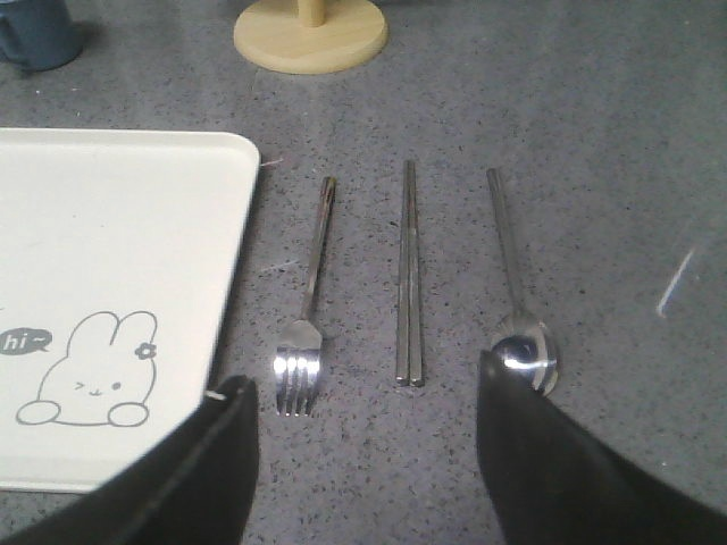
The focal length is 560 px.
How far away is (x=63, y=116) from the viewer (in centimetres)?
46.6

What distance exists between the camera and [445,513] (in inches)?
10.15

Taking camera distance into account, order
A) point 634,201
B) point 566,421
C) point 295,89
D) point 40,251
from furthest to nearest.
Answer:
point 295,89, point 634,201, point 40,251, point 566,421

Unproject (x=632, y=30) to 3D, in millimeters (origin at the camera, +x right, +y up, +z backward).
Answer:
(266, 224, -552)

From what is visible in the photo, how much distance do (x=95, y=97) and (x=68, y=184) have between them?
11.6cm

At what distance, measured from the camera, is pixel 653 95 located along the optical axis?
0.476m

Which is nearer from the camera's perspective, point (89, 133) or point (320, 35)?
point (89, 133)

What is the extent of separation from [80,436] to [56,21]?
0.391 meters

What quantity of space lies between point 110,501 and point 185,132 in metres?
0.389

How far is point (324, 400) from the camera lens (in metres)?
0.295

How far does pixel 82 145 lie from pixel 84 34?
7.59 inches

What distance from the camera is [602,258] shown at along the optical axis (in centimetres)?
35.8

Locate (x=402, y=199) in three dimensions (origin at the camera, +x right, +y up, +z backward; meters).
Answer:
(0.030, 0.042, -0.395)

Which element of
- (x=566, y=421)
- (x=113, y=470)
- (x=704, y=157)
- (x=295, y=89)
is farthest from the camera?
(x=295, y=89)

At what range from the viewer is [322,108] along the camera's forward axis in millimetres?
471

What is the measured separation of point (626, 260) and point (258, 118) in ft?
0.976

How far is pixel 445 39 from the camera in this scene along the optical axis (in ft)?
1.787

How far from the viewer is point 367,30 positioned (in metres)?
0.533

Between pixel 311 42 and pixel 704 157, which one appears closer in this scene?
pixel 704 157

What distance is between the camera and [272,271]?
1.160 ft

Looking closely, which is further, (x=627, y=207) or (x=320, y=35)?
(x=320, y=35)

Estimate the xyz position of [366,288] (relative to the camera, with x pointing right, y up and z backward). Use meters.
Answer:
(0.004, -0.018, -0.344)

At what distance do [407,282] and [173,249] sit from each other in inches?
6.02
